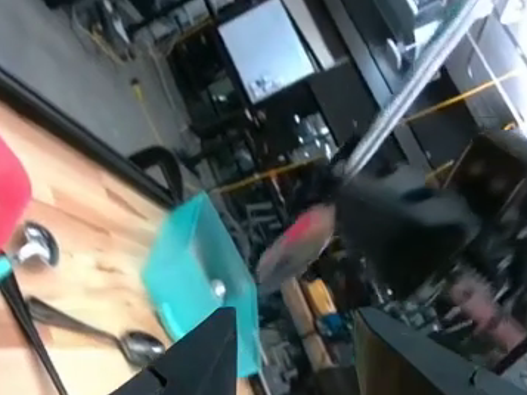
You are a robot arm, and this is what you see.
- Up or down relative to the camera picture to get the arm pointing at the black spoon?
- Shift down, then it points at the black spoon.
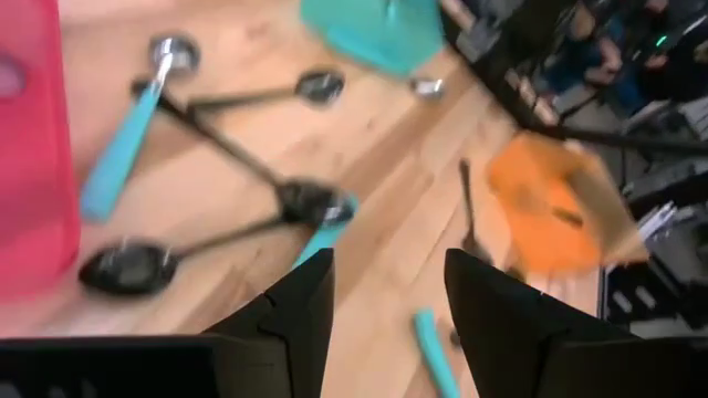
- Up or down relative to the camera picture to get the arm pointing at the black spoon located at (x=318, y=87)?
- Shift up, then it points at the black spoon located at (x=318, y=87).
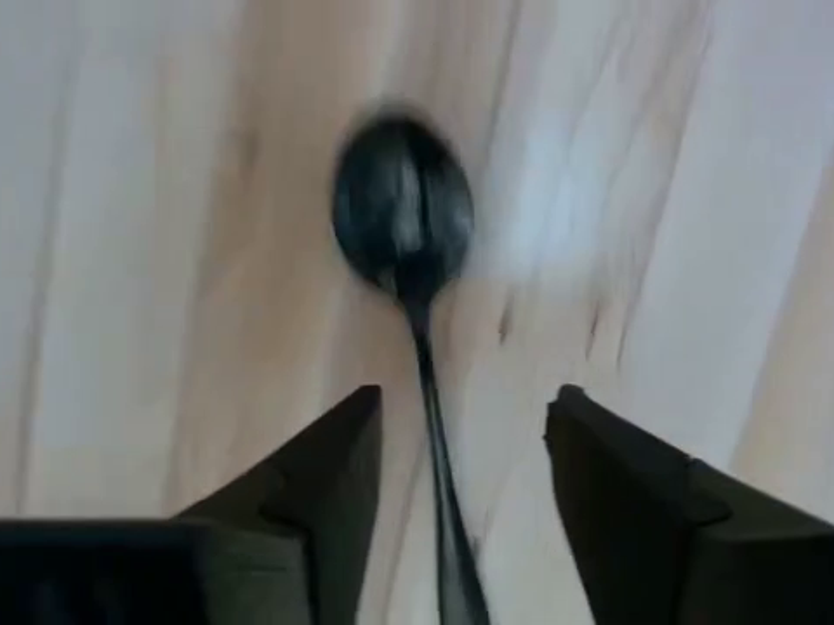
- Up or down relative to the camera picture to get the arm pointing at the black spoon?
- Shift up, then it points at the black spoon.
